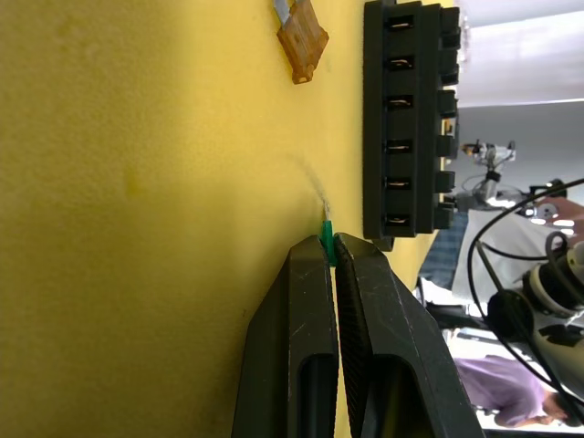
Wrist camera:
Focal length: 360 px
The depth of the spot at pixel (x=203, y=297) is 67 mm.
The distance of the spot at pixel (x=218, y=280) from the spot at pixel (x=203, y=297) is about 5 mm.
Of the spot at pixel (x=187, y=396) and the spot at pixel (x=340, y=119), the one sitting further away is the spot at pixel (x=340, y=119).
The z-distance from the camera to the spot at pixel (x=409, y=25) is 143 mm.
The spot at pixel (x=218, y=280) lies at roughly 71 mm from the camera.
